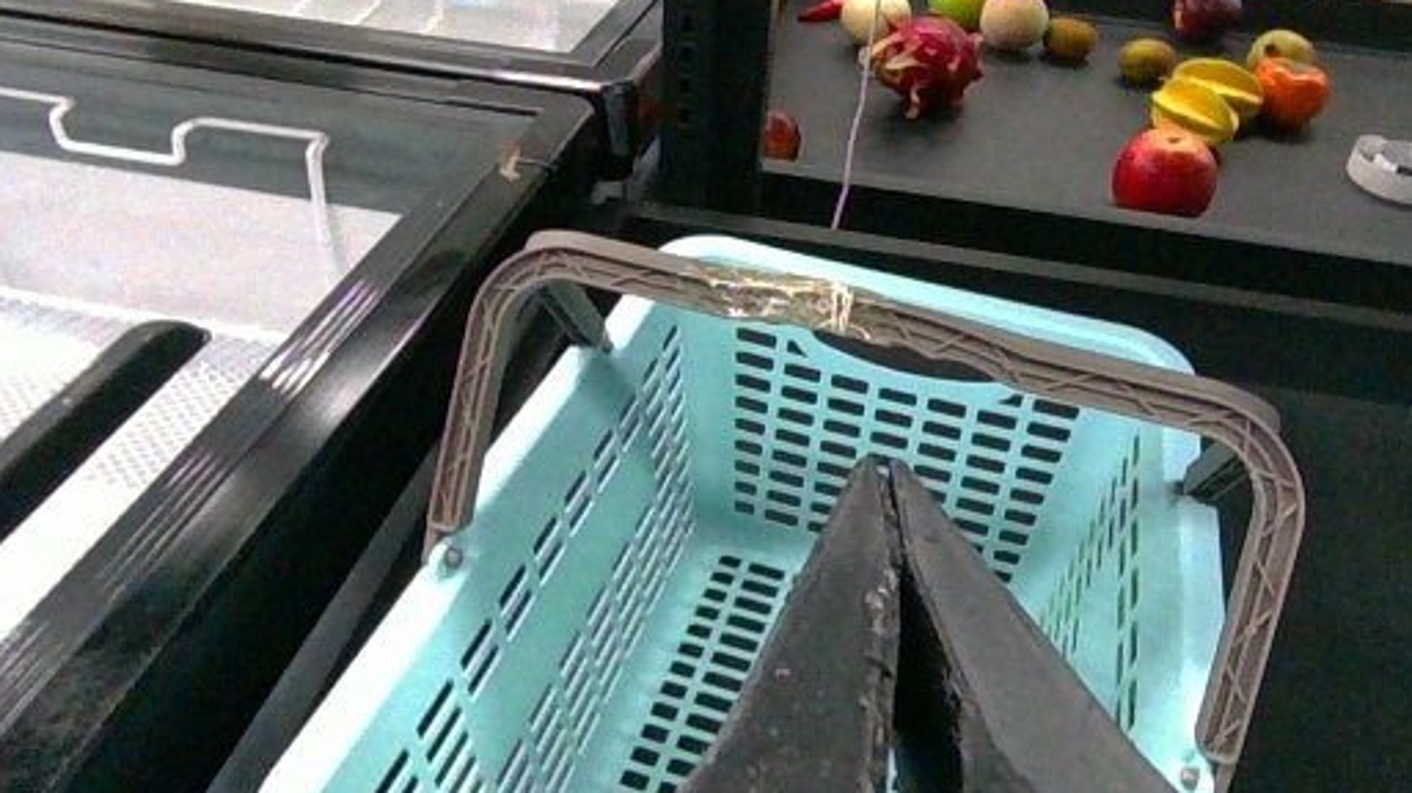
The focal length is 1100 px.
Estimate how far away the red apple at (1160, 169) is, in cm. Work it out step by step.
Physical span ≈ 9.2 cm
Edge pixels: (1117, 163), (1215, 177)
Span in pixels = √((1215 − 1117)² + (177 − 163)²) = 99 px
Depth = focal length × physical span / span in pixels = 1100 × 9.2 / 99 = 102.2 cm
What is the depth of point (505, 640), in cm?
44.7
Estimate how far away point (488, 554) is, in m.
0.426
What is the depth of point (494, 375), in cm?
39.9
